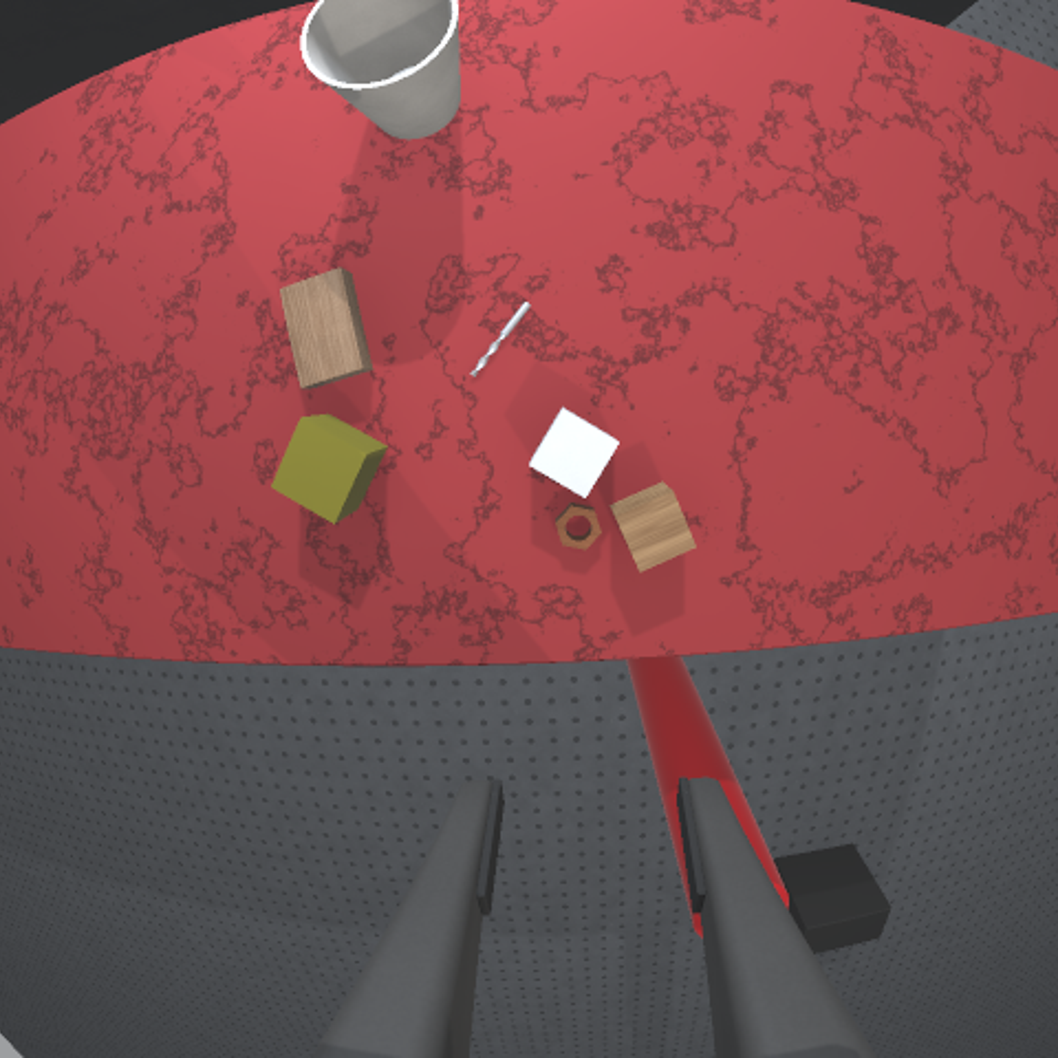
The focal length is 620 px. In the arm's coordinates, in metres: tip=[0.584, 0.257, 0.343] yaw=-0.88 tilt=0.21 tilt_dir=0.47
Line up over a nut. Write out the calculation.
Nut: at (587, 536)
Going straight down, the gripper lands at: (565, 502)
Offset right in the picture: about 0.013 m
Offset up in the picture: about -0.020 m
Picture right, in the arm's axes = (cos(yaw), sin(yaw)) = (cos(-0.88), sin(-0.88)) = (0.637, -0.771)
Picture up, in the arm's axes = (-sin(yaw), cos(yaw)) = (0.771, 0.637)
Move = offset right * picture right + offset up * picture up = 0.013 * (0.637, -0.771) + (-0.020) * (0.771, 0.637) = (-0.007, -0.023) m
Target = tip + move = (0.584, 0.257) + (-0.007, -0.023) = (0.577, 0.234) m
Distance to move = sqrt((-0.007)^2 + (-0.023)^2) = 0.024 m
Lined up already (within 0.02 m)? 0.024 >= 0.02, so no
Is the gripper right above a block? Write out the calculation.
Block: at (574, 452)
Going straight down, the gripper lands at: (565, 502)
Offset right in the picture: about 0.006 m
Offset up in the picture: about 0.035 m
Picture right, in the arm's axes = (cos(yaw), sin(yaw)) = (cos(-0.88), sin(-0.88)) = (0.637, -0.771)
Picture up, in the arm's axes = (-sin(yaw), cos(yaw)) = (0.771, 0.637)
Move = offset right * picture right + offset up * picture up = 0.006 * (0.637, -0.771) + 0.035 * (0.771, 0.637) = (0.031, 0.018) m
Target = tip + move = (0.584, 0.257) + (0.031, 0.018) = (0.615, 0.275) m
Distance to move = sqrt(0.031^2 + 0.018^2) = 0.036 m
Lined up (within 0.02 m)? 0.036 >= 0.02, so no
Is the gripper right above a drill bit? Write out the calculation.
Drill bit: at (503, 333)
Going straight down, the gripper lands at: (565, 502)
Offset right in the picture: about -0.036 m
Offset up in the picture: about 0.107 m
Picture right, in the arm's axes = (cos(yaw), sin(yaw)) = (cos(-0.88), sin(-0.88)) = (0.637, -0.771)
Picture up, in the arm's axes = (-sin(yaw), cos(yaw)) = (0.771, 0.637)
Move = offset right * picture right + offset up * picture up = -0.036 * (0.637, -0.771) + 0.107 * (0.771, 0.637) = (0.060, 0.096) m
Target = tip + move = (0.584, 0.257) + (0.060, 0.096) = (0.644, 0.353) m
Distance to move = sqrt(0.060^2 + 0.096^2) = 0.113 m
Lined up (within 0.02 m)? 0.113 >= 0.02, so no
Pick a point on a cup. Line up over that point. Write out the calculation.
Cup: at (386, 51)
Going straight down, the gripper lands at: (565, 502)
Offset right in the picture: about -0.110 m
Offset up in the picture: about 0.302 m
Picture right, in the arm's axes = (cos(yaw), sin(yaw)) = (cos(-0.88), sin(-0.88)) = (0.637, -0.771)
Picture up, in the arm's axes = (-sin(yaw), cos(yaw)) = (0.771, 0.637)
Move = offset right * picture right + offset up * picture up = -0.110 * (0.637, -0.771) + 0.302 * (0.771, 0.637) = (0.163, 0.277) m
Target = tip + move = (0.584, 0.257) + (0.163, 0.277) = (0.747, 0.534) m
Distance to move = sqrt(0.163^2 + 0.277^2) = 0.321 m
Lined up already (within 0.02 m)? 0.321 >= 0.02, so no
